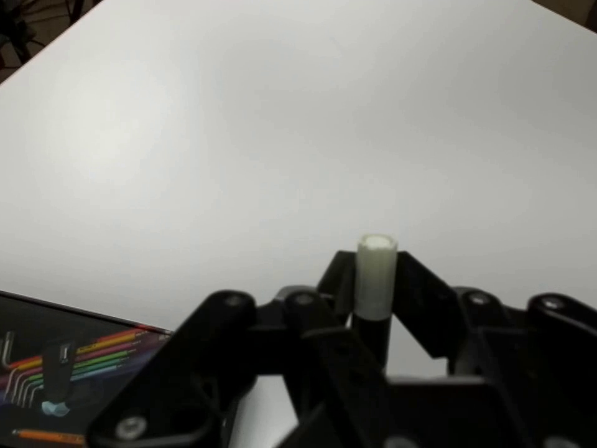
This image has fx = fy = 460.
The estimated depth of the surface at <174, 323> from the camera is 364mm.
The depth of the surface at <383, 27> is 551mm.
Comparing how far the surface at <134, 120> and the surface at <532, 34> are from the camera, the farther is the surface at <532, 34>.
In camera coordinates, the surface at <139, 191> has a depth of 406mm.
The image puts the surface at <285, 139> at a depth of 457mm.
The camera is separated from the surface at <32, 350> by 307mm.
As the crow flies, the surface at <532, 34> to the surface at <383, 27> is 203mm.
